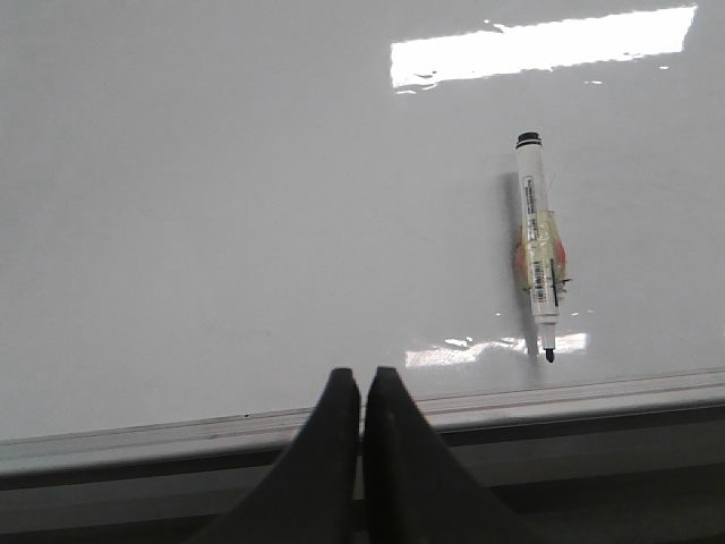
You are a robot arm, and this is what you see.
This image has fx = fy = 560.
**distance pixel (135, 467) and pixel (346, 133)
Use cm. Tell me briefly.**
Just about 24.0 centimetres.

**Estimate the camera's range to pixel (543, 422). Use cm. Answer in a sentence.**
It's about 32.3 centimetres away.

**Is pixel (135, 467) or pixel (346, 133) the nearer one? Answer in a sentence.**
Pixel (135, 467) is nearer.

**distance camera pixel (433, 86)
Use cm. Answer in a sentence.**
The camera is 38.5 centimetres from pixel (433, 86).

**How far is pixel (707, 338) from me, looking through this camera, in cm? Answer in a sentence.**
It's 33.8 centimetres away.

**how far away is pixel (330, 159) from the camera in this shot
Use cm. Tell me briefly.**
37.0 centimetres from the camera.

